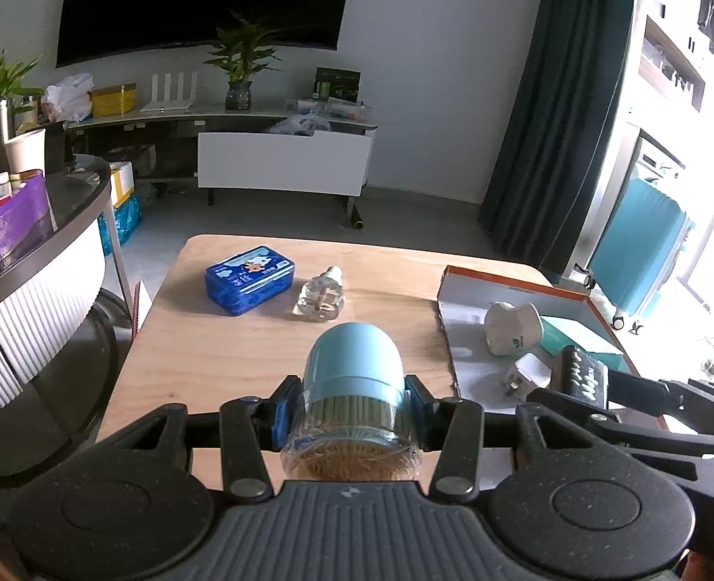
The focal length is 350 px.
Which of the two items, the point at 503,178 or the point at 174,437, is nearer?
the point at 174,437

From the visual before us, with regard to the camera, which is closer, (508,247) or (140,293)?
(140,293)

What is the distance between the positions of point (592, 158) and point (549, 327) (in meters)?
0.988

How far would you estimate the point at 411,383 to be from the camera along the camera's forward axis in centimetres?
13.0

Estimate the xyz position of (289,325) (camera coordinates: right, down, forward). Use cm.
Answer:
(-6.5, 3.4, 33.7)

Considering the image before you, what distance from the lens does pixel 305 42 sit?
45.66 inches

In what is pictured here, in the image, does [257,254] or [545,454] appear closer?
[545,454]

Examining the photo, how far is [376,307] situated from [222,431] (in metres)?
0.312

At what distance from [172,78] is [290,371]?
1480 mm

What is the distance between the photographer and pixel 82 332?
0.693m

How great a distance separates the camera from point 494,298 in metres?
0.407

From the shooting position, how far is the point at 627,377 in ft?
0.466

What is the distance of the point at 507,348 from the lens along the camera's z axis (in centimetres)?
32.8

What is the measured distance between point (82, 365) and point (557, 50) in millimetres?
1907

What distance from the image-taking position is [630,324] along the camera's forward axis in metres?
1.195

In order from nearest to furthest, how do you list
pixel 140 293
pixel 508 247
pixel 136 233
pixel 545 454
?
pixel 545 454, pixel 140 293, pixel 136 233, pixel 508 247

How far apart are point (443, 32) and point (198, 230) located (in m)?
1.320

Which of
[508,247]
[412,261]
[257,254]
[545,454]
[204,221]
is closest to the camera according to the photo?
[545,454]

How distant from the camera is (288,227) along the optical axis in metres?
1.302

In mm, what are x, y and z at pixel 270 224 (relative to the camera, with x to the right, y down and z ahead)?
(-332, -255, 1303)

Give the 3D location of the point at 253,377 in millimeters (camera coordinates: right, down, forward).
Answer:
(-87, 72, 277)

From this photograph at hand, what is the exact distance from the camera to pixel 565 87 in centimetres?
101.0

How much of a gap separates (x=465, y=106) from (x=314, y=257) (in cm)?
137.8
